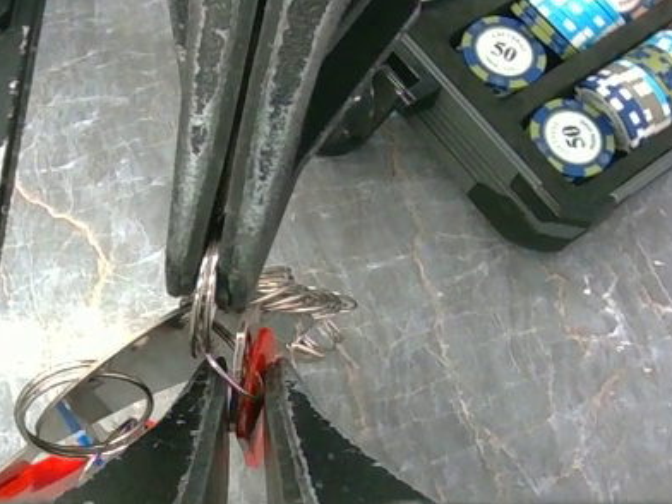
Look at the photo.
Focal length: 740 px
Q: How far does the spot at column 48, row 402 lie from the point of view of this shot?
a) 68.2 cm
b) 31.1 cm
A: b
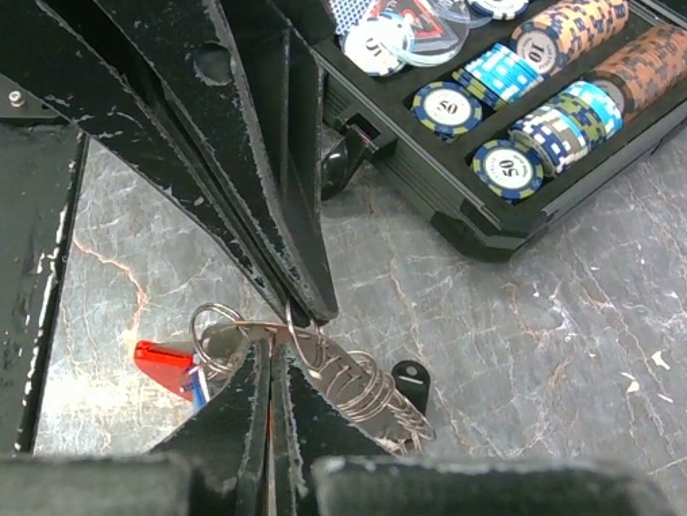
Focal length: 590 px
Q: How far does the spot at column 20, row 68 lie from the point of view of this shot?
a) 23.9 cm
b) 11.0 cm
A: b
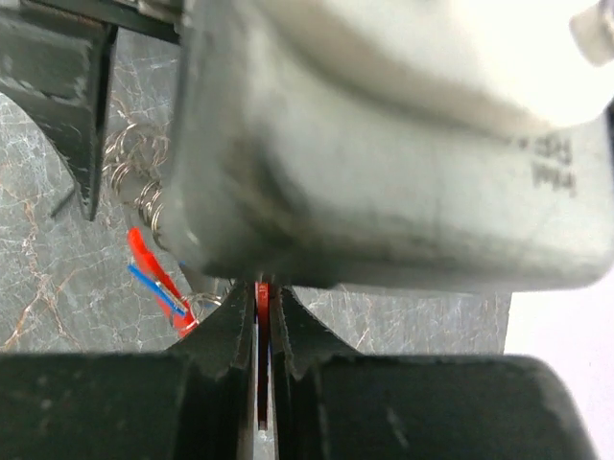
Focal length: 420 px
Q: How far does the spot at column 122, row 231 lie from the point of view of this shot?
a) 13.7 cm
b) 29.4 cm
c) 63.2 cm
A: b
